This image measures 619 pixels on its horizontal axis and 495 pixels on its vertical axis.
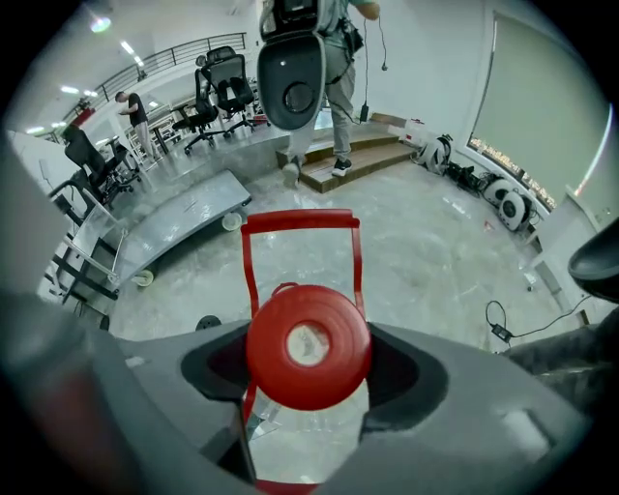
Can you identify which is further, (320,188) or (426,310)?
(320,188)

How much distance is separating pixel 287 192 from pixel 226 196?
15.86 inches

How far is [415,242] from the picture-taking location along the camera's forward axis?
0.662 m

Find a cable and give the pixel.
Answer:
(500, 332)

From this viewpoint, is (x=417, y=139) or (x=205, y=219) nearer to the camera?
(x=205, y=219)

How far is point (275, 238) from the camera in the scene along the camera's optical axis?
0.729 metres

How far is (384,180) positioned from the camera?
101.2 centimetres

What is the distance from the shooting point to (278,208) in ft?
2.849

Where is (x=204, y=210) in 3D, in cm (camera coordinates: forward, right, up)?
(65.3, -58.5, 19.5)

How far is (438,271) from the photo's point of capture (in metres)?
0.562

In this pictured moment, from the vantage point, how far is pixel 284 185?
3.373 ft

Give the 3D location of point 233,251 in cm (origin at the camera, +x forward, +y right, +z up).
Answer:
(68.8, -41.6, -2.5)

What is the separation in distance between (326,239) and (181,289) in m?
0.782

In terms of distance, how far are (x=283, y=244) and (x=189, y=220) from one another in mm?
524

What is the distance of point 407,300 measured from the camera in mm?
509

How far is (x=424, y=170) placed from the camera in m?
1.149

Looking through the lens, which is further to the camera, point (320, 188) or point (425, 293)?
point (320, 188)

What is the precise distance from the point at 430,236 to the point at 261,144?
1.371m
